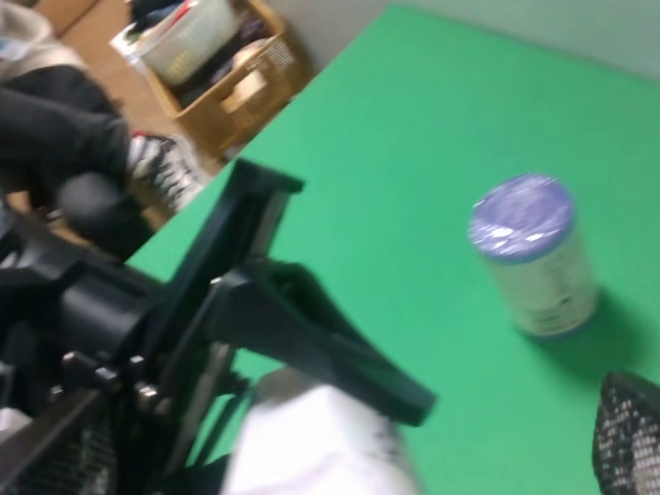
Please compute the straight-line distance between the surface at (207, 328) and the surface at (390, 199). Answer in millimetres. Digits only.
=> 433
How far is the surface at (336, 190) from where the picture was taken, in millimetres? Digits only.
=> 662
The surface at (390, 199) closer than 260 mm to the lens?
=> nope
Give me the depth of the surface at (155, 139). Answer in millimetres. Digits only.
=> 1382
